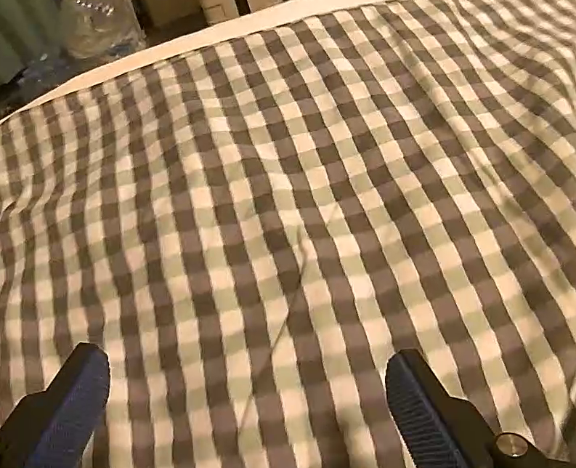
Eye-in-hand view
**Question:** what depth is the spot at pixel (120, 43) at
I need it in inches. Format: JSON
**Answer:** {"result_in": 48.4}

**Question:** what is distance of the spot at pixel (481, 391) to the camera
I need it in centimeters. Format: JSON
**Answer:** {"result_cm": 14.3}

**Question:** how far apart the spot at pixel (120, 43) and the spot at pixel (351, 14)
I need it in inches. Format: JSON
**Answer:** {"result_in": 47.7}

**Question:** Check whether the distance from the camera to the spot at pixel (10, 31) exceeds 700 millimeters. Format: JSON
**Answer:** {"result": true}

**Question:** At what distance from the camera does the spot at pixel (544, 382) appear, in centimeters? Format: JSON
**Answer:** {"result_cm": 13.7}

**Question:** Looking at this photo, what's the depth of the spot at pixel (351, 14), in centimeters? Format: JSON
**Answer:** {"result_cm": 24.9}

